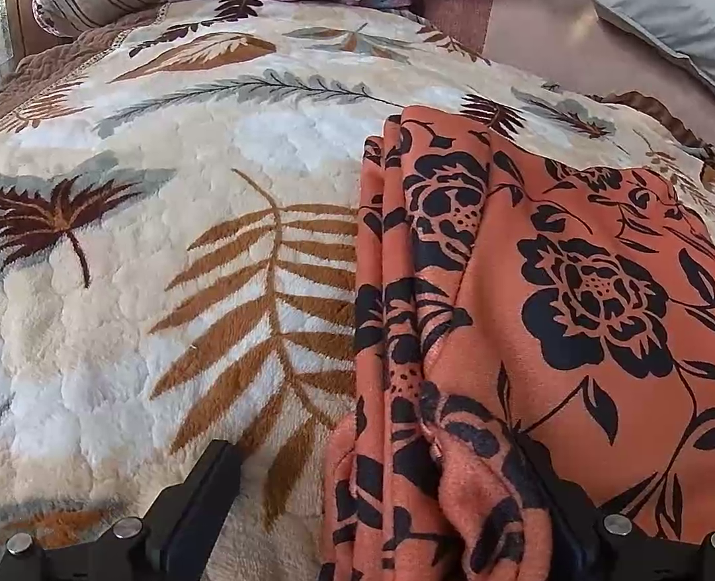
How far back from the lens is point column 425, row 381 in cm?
Point column 425, row 381 has a depth from the camera of 9.6 cm.

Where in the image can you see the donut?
I can't see the donut here.

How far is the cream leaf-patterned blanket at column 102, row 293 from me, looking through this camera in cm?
The depth of the cream leaf-patterned blanket at column 102, row 293 is 14.3 cm.

